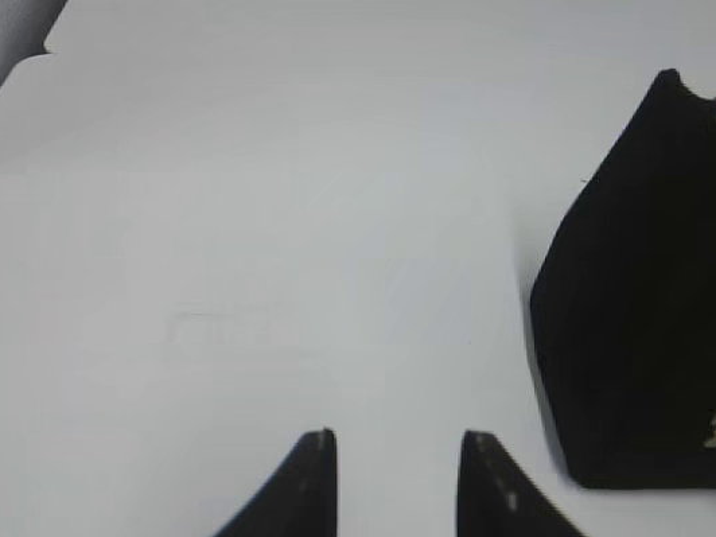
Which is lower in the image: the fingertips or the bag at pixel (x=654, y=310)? The fingertips.
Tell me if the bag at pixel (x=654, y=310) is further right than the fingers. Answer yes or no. Yes.
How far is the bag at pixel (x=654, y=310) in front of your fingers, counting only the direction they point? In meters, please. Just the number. 0.207
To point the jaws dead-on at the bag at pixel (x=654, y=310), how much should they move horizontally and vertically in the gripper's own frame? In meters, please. right 0.130; down 0.050
